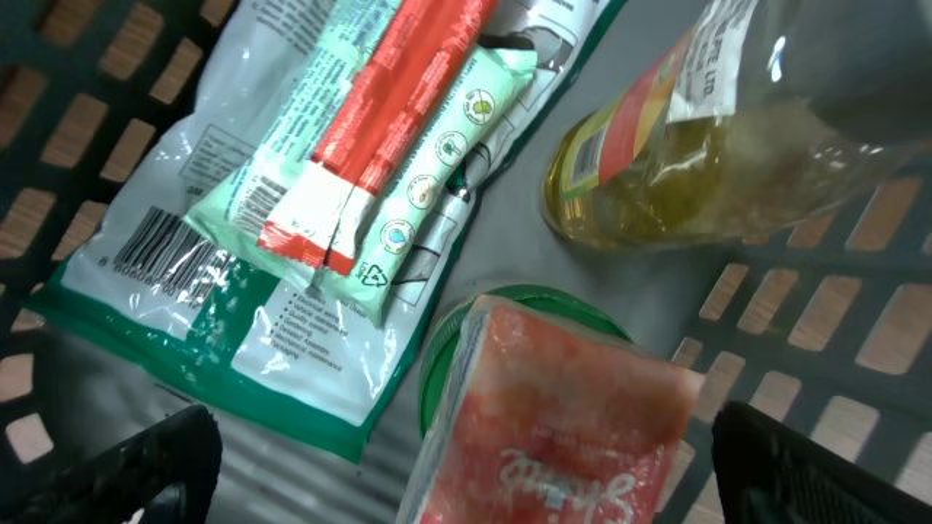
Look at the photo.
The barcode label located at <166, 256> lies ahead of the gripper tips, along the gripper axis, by 90 mm.
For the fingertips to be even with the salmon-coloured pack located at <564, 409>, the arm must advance 8 mm.
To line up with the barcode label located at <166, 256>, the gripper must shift left.
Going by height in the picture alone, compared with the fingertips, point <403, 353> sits higher.
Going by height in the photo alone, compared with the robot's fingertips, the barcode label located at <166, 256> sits higher.
